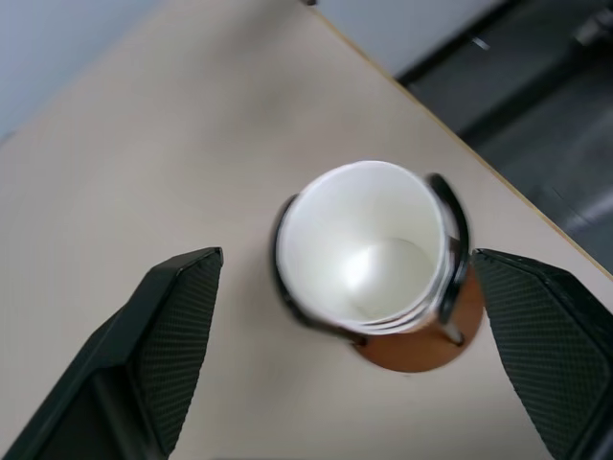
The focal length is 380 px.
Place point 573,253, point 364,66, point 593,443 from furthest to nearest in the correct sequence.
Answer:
point 364,66, point 573,253, point 593,443

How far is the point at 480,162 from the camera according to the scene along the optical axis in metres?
0.292

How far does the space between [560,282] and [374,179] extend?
0.138 m

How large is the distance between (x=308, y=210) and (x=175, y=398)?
14.2 cm

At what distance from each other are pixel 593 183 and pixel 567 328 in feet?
3.284

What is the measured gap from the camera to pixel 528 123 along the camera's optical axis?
3.037ft

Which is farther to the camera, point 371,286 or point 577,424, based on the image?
point 371,286

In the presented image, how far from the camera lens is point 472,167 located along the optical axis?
0.293 m

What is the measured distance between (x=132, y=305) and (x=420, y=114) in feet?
1.020

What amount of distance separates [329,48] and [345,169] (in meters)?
0.249

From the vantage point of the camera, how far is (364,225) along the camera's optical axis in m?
0.247

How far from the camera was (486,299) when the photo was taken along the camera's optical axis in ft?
0.323

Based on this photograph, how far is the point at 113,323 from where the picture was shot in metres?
0.063

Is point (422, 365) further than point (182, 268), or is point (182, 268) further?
point (422, 365)

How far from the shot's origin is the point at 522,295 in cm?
8.0

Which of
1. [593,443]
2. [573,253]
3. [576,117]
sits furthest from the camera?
[576,117]

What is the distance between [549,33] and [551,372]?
1.156 meters

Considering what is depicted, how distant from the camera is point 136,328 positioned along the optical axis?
6.1cm

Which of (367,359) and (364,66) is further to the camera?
(364,66)

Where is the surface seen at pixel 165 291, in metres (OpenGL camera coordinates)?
(-0.026, -0.011, -0.069)

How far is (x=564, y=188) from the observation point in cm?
86.6

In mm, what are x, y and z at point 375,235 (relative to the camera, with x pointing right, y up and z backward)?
(47, -2, -262)

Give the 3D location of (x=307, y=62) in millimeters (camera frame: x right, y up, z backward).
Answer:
(1, 178, -395)
